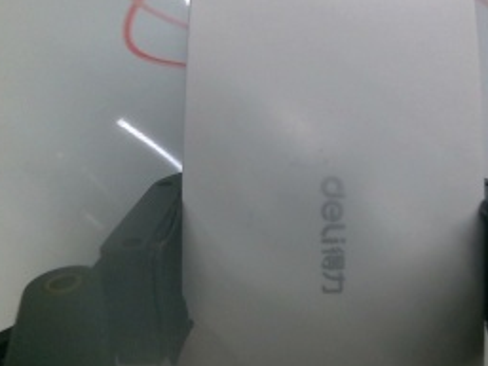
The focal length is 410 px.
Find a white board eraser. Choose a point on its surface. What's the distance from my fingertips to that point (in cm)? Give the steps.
Where the fingertips would meet: pixel (316, 198), depth ≈ 11.2 cm
White board eraser: pixel (333, 152), depth ≈ 8.2 cm
Forward = object depth − fingertip depth = 8.2 − 11.2 = -3.0 cm
Right of the fingertips ≈ 0.1 cm
Down from the fingertips ≈ -1.1 cm
Distance = √(forward² + right² + down²) = √((-3.0)² + 0.1² + (-1.1)²) = 3.2 cm
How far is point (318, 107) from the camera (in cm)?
8.3
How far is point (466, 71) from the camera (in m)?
0.084
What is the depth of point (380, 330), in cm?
8.3
